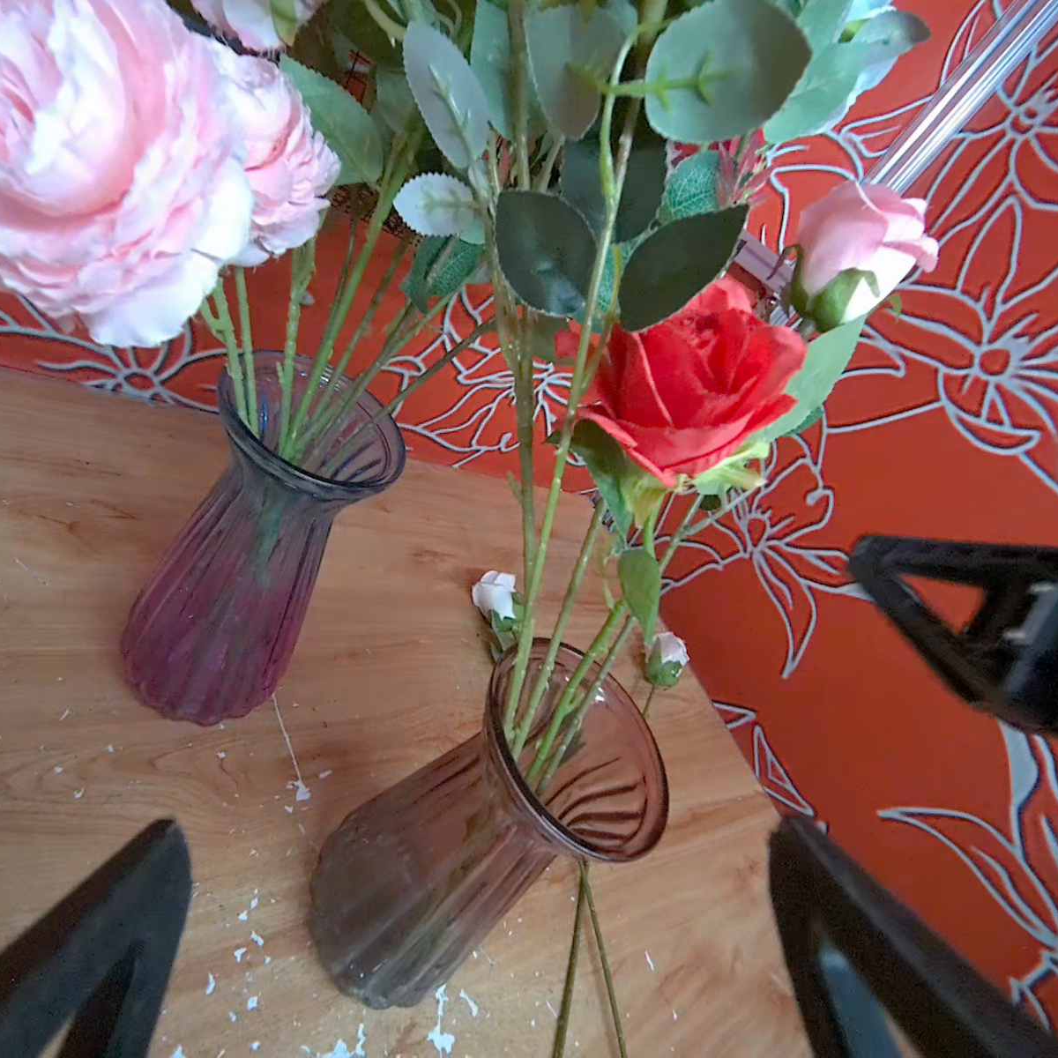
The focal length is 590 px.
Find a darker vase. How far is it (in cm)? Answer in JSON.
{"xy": [435, 857], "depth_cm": 28.6}
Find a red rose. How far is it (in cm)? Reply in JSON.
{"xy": [693, 380], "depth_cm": 16.8}
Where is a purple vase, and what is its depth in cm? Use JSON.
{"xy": [223, 604], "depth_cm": 33.5}
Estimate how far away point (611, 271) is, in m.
0.182
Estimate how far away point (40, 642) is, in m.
0.375
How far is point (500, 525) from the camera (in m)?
0.760
